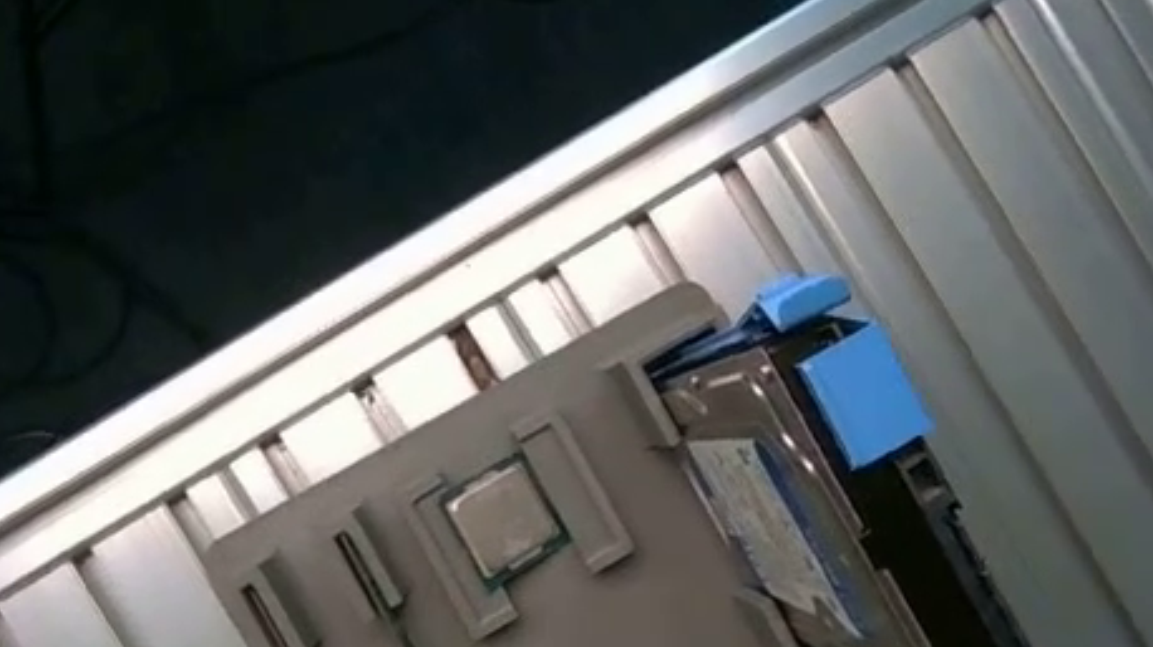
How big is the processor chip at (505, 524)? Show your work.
True size ≈ 3.6 cm
Opposite edges: (479, 477), (529, 565)
Size in the image = √((529 - 479)² + (565 - 477)²) = 101 px
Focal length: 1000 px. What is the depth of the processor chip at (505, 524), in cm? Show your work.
Distance = focal length · true size / size in the image = 1000 · 3.6 / 101 = 35.6 cm
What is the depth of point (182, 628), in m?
0.36
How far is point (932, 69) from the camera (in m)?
0.38
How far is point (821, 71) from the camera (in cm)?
37.6
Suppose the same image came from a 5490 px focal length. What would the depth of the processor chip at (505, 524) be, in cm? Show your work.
Distance = focal length · true size / size in the image = 5490 · 3.6 / 101 = 195.7 cm
